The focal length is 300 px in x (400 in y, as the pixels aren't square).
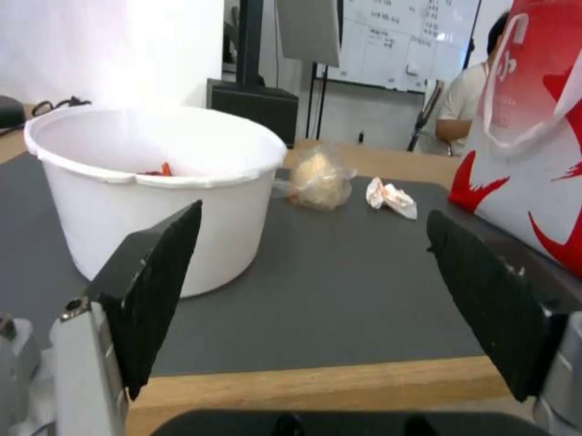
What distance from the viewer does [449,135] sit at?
190.5 cm

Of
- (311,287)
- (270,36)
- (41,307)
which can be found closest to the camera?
(41,307)

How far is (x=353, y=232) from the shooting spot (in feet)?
1.34

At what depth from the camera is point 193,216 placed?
0.12 meters

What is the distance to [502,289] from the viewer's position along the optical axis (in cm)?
8.6

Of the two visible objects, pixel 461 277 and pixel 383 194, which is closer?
pixel 461 277

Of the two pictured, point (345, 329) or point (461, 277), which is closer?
point (461, 277)

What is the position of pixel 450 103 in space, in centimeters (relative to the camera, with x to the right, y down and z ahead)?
(107.1, -57.8, 195.7)

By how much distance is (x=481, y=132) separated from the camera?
499 mm

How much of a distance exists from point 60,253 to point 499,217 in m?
0.58

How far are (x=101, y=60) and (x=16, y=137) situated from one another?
0.28m

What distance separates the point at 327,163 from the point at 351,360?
25.7cm

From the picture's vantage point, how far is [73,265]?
0.27 meters

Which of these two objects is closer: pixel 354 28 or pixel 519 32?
pixel 519 32

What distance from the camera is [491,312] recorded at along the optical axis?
91mm

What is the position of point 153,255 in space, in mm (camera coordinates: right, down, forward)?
(-43, 9, 91)

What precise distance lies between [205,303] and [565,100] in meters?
0.44

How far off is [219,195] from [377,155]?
654 millimetres

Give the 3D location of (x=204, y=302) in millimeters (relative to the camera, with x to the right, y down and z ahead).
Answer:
(-77, 56, 261)

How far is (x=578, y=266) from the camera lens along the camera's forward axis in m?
0.37

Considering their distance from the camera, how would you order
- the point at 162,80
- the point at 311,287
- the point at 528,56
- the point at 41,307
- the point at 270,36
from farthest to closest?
the point at 270,36 > the point at 162,80 > the point at 528,56 > the point at 311,287 > the point at 41,307

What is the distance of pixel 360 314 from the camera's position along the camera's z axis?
0.28m

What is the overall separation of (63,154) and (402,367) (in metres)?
0.34
